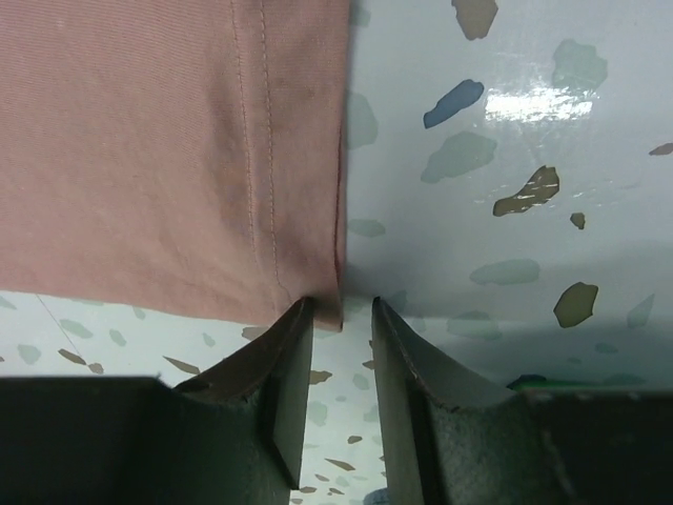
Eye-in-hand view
Q: Between the surface at (x=290, y=384) and the surface at (x=526, y=115), how far is it (centimeters)? Return JSON.
A: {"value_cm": 8.6}
Q: Between the surface at (x=199, y=227) and the surface at (x=563, y=124), how far is it (centimeters)? Return JSON.
A: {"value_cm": 11.3}
Q: Between the surface at (x=521, y=48) and the surface at (x=178, y=18), how far is it (centimeters)? Return JSON.
A: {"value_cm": 8.2}
Q: Please tell me the depth of the surface at (x=526, y=115) as seen from the camera. Give it in centimeters. Return JSON.
A: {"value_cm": 10.2}
Q: I'm trying to tell which is farther from the camera, the surface at (x=310, y=479) or the surface at (x=290, y=384). Return JSON.
A: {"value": "surface at (x=310, y=479)"}
Q: Guess how far the surface at (x=199, y=227) is from the lens. Give it in centimeters. Return JSON.
A: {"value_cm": 14.0}
Q: What's the depth to the surface at (x=563, y=124) (centimeters)? Return JSON.
A: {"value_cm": 10.2}
Q: Along the viewing direction, how far away is the surface at (x=178, y=18) (centimeters)? Return JSON.
A: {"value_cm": 10.0}
